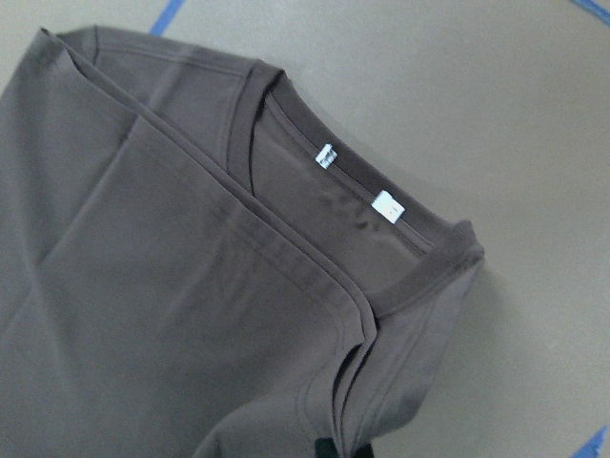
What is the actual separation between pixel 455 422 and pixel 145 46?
337 mm

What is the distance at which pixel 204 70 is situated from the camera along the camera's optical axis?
1.031 feet

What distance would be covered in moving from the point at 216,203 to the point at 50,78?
0.17 meters

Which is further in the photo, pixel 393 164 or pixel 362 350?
pixel 393 164

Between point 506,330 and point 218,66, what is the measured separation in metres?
0.26

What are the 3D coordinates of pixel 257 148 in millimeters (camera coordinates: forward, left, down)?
(308, 34, -55)

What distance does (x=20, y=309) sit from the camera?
36.1 centimetres

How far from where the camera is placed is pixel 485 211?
10.86 inches

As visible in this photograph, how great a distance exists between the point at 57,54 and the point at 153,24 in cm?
8.5

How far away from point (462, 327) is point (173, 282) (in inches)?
8.00

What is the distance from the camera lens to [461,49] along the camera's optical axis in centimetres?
27.7

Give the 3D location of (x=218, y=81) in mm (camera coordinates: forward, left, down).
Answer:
(313, 62, -104)

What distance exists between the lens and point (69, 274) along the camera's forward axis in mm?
348

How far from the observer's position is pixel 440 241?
0.910 ft

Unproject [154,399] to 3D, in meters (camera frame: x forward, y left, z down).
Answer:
(0.326, 0.112, 0.127)

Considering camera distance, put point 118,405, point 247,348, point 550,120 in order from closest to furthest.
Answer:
point 550,120 < point 247,348 < point 118,405

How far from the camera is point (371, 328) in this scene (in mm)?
281

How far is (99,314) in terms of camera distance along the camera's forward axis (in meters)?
0.34

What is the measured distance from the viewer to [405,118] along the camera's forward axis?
0.938 feet

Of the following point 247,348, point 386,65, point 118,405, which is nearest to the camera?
point 386,65

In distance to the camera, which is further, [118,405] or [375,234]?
[118,405]

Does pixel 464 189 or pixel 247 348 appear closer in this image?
pixel 464 189

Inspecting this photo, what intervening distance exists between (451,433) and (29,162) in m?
0.37
